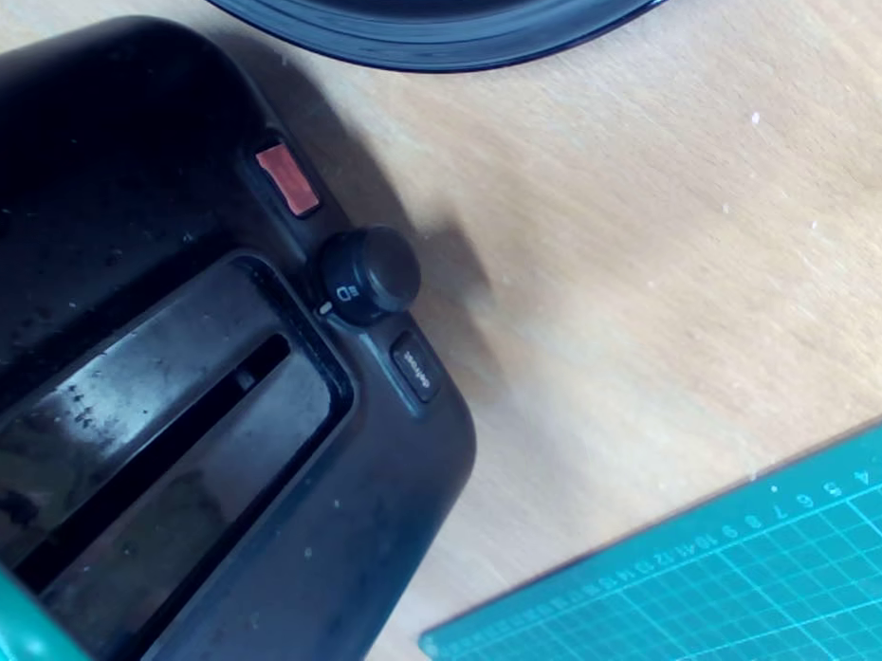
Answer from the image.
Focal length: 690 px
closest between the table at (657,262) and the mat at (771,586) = the table
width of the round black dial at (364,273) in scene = 38 mm
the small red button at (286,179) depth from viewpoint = 259 mm
